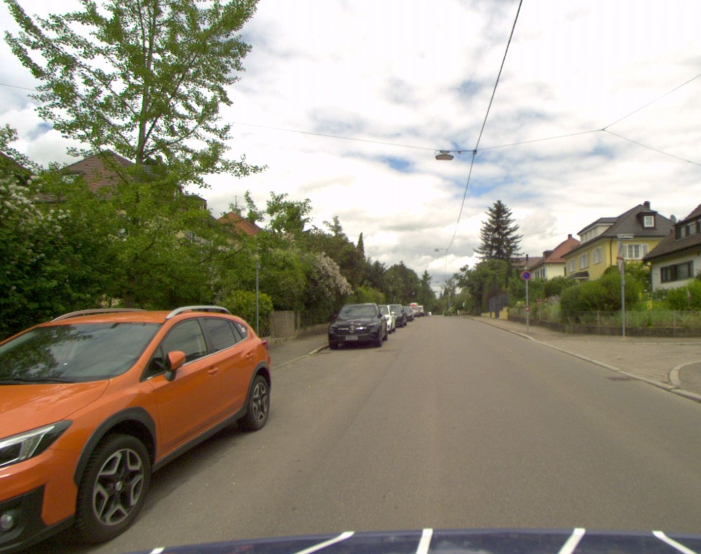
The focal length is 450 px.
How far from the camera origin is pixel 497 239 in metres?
73.8

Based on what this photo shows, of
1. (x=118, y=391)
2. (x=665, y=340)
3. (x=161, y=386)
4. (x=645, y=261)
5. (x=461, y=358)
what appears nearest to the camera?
(x=118, y=391)

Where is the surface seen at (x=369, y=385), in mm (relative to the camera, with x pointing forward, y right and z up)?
(9357, 477, -2277)

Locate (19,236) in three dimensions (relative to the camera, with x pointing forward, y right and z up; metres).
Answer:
(7.20, -4.44, 0.53)

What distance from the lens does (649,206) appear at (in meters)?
40.7

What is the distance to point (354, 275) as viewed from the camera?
26569 millimetres

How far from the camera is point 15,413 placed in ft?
11.6

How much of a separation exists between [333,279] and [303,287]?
2.45 meters

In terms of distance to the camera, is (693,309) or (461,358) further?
(693,309)

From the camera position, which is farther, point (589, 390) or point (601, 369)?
point (601, 369)

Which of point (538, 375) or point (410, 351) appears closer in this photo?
point (538, 375)

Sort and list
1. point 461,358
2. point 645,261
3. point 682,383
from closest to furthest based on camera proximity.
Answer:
point 682,383
point 461,358
point 645,261

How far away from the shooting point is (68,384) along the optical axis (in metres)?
5.18

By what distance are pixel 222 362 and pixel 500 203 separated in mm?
76371

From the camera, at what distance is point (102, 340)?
15.0 ft

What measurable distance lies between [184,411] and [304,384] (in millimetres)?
5841

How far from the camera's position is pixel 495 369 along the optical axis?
36.7 ft

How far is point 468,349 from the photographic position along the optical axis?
16.1 meters

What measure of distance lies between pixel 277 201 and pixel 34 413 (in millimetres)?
10754

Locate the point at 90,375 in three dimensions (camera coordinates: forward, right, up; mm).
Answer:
(5215, -2634, -1047)

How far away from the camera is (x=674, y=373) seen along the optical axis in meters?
8.99

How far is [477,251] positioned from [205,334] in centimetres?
7410

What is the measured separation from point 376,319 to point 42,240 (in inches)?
444
